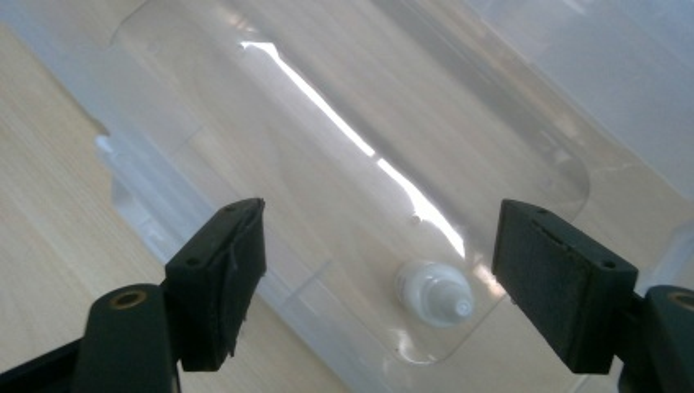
Q1. what's the real distance the point at (49,125) to the small white bottle at (437,298)
Use centimetres. Roughly is fine.
A1. 27

Q2. Who's farther from the camera here, the point at (478,321) or the point at (514,225)?
A2. point at (478,321)

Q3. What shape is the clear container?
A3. It is roughly rectangular with rounded corners.

Q4. Tell me the distance between the point at (92,221) and the point at (514,225). Use centimetres. Roughly is fine.
A4. 24

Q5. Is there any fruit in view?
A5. No, there isn't any.

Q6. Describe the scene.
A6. A clear plastic container sits on a light wood-grain surface, with a small white bottle inside it. Bright reflections run along the plastic. Two black gripper fingers reach in from the lower left and lower right.

